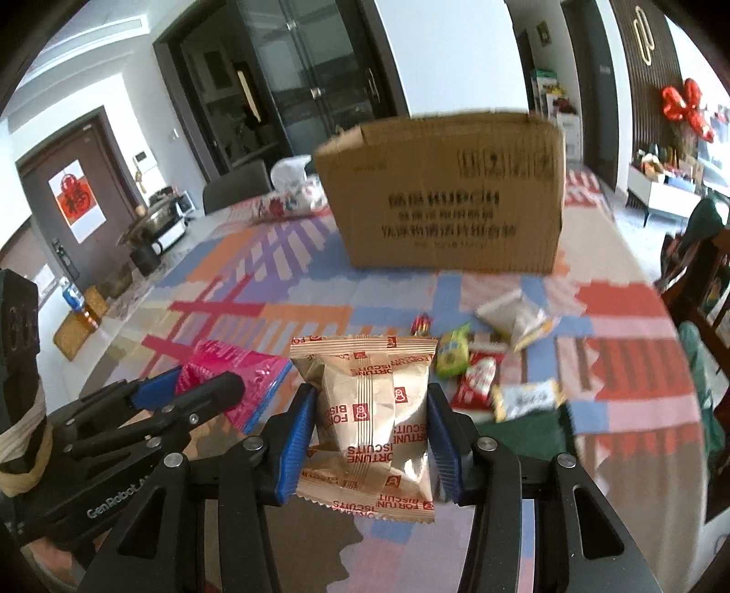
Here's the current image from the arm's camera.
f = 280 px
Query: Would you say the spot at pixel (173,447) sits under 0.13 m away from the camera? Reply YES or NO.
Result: YES
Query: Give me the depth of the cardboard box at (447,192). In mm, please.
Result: 222 mm
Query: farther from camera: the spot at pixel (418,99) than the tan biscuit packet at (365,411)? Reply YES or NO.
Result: YES
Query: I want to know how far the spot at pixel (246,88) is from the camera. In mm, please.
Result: 2444 mm
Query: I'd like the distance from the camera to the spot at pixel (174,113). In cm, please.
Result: 128.7 cm
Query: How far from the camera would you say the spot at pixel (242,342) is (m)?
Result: 0.300 m
